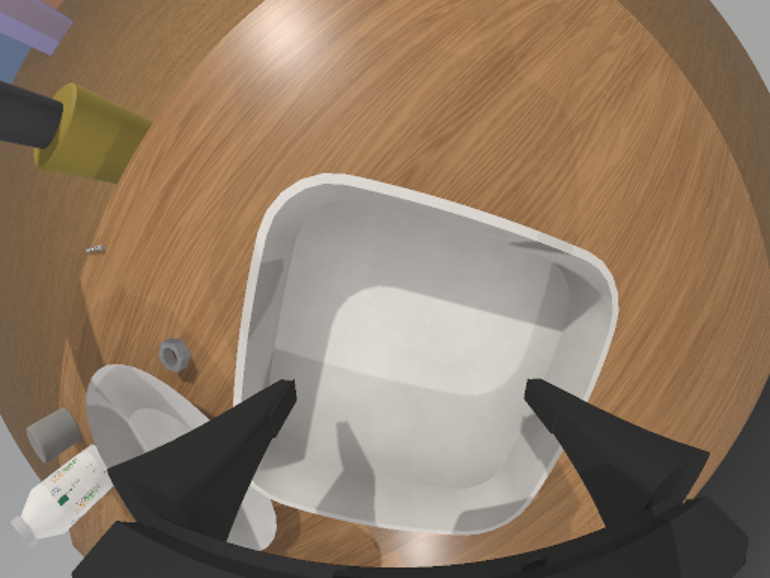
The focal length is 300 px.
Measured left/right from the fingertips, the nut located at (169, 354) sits 0.157 metres to the left.
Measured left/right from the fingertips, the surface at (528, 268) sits 0.066 metres to the right.
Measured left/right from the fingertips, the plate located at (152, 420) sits 0.194 metres to the left.
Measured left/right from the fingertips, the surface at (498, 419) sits 0.057 metres to the right.
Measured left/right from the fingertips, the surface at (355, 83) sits 0.030 metres to the left.
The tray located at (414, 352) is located 0.037 metres from the end effector's fingertips.
